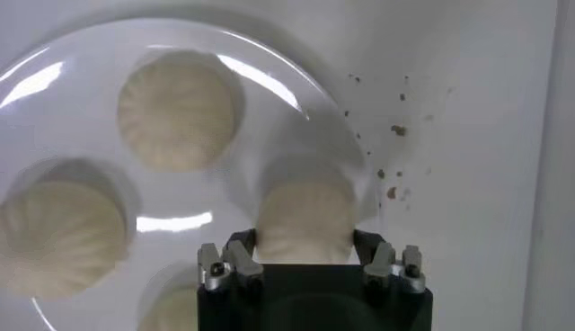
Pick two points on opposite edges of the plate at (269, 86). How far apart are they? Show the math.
Physical span ≈ 20.3 cm
Edge pixels: (190, 22), (190, 283)
Span in pixels = 283 − 22 = 261 px
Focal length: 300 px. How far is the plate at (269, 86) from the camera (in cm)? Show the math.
Distance from the camera = focal length × physical span / span in pixels = 300 × 20.3 / 261 = 23.3 cm
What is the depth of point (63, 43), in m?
0.20
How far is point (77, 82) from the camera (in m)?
0.21
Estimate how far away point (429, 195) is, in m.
0.27
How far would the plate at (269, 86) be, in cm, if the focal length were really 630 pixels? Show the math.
Distance from the camera = focal length × physical span / span in pixels = 630 × 20.3 / 261 = 49.0 cm
